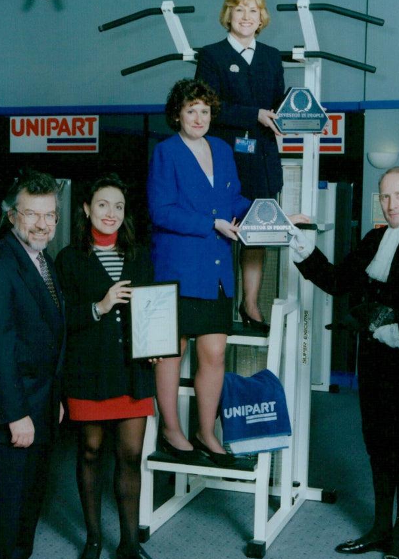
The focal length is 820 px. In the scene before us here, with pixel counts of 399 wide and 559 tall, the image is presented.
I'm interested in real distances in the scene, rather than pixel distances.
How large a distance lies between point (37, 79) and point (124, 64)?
96 centimetres

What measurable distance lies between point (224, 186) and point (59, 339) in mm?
1024

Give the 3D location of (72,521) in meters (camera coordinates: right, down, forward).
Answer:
(-0.62, 1.17, 3.99)

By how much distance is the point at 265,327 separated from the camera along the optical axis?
3809 mm

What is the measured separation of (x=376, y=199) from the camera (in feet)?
23.2

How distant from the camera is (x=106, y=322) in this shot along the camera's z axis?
3.20m

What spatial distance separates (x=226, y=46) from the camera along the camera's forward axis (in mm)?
3685

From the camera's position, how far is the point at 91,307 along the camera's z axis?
10.4ft

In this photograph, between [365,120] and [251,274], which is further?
[365,120]

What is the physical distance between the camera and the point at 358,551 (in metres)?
3.64

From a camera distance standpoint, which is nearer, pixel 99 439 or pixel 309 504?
pixel 99 439

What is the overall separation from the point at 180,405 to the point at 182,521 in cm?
60

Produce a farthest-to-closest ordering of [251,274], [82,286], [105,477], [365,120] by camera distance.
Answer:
[365,120] > [105,477] > [251,274] > [82,286]

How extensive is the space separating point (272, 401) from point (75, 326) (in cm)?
98

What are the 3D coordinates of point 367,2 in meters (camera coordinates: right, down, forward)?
(1.45, -2.38, 7.05)

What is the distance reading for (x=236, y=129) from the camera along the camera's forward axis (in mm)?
3740

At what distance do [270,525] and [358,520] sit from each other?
21.4 inches

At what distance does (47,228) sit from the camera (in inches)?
114

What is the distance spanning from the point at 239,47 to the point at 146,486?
2.04 m

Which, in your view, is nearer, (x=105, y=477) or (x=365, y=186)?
(x=105, y=477)

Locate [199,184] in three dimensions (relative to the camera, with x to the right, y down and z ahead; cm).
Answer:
(0, -39, 342)

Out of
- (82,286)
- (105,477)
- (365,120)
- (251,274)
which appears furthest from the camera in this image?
(365,120)

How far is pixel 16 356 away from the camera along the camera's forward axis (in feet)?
9.05
